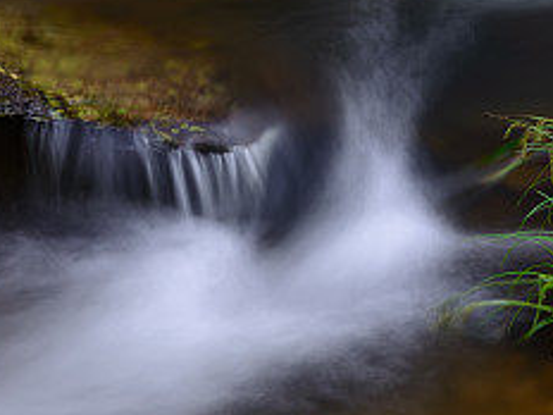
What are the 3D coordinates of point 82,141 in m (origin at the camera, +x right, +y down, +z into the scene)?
(-0.78, -0.26, 4.43)

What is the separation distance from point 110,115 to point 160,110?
0.20 meters

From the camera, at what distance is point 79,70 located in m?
4.39

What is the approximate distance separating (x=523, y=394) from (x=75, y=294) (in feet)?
5.18

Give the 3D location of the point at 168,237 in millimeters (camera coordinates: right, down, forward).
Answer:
(-424, 115, 4310)

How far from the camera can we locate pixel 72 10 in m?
4.73

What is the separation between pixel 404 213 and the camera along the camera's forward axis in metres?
4.49

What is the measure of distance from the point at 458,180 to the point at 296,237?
729mm

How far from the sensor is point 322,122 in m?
4.69

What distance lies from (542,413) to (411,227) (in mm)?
1222

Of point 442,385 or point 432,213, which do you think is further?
point 432,213

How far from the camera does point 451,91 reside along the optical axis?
498cm

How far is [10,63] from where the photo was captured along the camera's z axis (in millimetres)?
4335

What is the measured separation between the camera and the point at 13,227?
4.23 meters

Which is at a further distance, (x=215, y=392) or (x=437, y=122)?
(x=437, y=122)

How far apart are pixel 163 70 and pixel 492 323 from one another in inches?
65.6

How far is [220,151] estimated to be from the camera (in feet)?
14.4

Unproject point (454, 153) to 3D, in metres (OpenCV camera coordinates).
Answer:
(0.72, -0.22, 4.71)

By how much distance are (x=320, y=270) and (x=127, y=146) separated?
2.98ft

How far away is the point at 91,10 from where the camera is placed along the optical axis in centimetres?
475
